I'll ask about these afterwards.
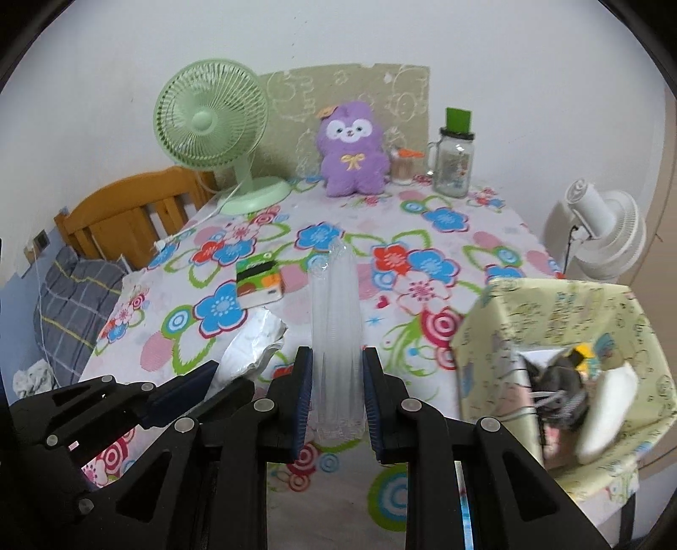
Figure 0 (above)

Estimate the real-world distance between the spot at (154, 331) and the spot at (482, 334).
about 14.1 in

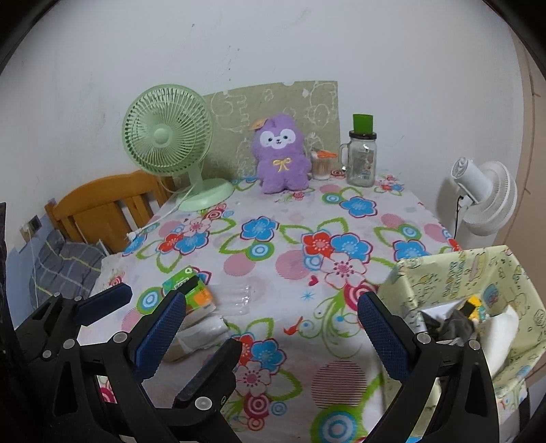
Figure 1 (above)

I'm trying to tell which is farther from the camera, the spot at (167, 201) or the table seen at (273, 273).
the spot at (167, 201)

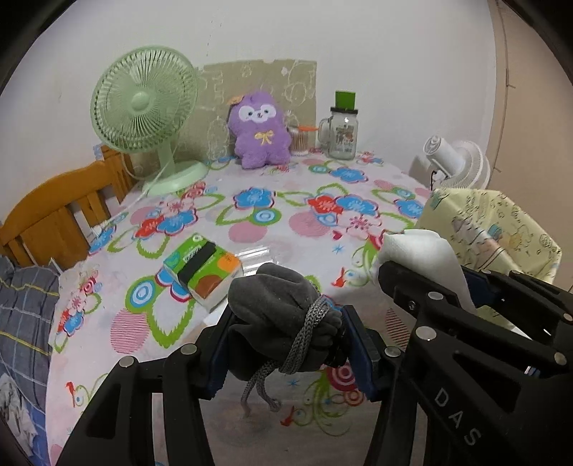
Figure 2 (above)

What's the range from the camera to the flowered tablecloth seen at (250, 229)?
about 11.8 in

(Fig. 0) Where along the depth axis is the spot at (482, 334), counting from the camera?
about 6.2 in

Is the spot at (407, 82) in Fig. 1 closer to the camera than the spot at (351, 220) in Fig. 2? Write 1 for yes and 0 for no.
0

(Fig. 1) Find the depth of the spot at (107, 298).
about 4.5 in

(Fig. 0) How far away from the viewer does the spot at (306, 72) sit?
about 16.7 in

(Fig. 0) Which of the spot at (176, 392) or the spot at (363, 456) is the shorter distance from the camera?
the spot at (176, 392)

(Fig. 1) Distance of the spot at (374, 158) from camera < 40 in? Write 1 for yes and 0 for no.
1

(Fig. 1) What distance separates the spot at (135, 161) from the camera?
about 15.5 in

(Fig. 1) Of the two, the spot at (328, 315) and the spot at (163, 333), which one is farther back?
the spot at (328, 315)

